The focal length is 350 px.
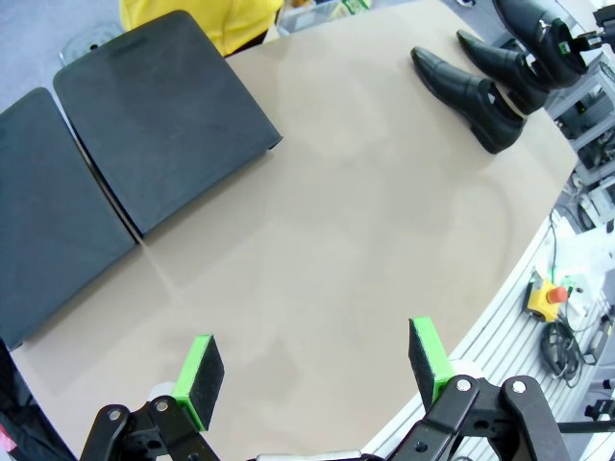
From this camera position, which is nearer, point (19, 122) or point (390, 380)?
point (19, 122)

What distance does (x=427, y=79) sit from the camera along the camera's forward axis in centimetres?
61.5

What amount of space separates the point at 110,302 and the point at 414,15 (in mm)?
862

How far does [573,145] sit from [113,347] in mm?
2835

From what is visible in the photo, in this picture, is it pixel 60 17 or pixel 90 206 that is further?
pixel 60 17

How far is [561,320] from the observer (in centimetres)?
69.6

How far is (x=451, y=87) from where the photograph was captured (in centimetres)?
59.1

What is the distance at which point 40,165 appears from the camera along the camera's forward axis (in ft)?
1.023

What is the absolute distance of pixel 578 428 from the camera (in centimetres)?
42.7

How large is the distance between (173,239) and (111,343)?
15.6 cm

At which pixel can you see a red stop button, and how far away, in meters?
(545, 293), 0.660 meters

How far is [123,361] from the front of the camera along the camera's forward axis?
0.366 metres

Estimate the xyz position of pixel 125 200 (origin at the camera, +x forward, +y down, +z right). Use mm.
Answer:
(355, -41, -210)

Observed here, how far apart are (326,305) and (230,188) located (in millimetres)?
204

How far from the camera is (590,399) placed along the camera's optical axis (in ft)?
2.251

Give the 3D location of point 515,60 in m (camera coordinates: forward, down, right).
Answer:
(0.627, -0.402, 0.465)

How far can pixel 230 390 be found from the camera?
1.279ft

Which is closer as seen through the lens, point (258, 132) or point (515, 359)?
point (258, 132)
